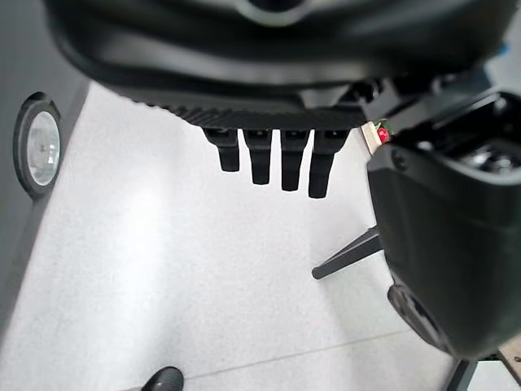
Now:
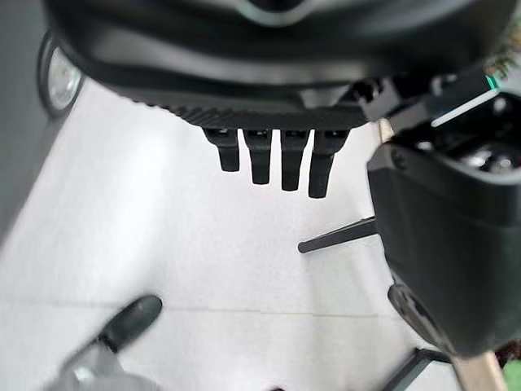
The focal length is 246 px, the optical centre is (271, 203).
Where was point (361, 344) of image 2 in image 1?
[404, 363]
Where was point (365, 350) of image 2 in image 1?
[410, 369]
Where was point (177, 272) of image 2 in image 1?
[192, 334]
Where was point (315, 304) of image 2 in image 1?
[345, 331]
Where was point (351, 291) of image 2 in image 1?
[377, 307]
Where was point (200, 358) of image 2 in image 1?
out of view
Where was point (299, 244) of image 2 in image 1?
[313, 270]
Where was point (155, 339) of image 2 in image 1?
out of view
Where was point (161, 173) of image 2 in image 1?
[156, 230]
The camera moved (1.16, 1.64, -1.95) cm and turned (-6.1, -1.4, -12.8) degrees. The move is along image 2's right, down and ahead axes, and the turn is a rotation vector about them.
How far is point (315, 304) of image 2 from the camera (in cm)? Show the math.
Match in image 1: (345, 331)
Lens distortion: small
Corrected for the turn = (345, 331) rotated by (6.1, 1.4, 12.8) degrees = (322, 313)
Parallax in y = 313 - 304 = 9 px, too small to triangulate
Depth by eye ≈ 63.5 cm
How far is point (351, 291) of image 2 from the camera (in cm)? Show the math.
Match in image 1: (377, 307)
Lens distortion: small
Corrected for the turn = (377, 307) rotated by (6.1, 1.4, 12.8) degrees = (357, 299)
Parallax in y = 299 - 291 = 8 px, too small to triangulate
Depth by eye ≈ 69.6 cm
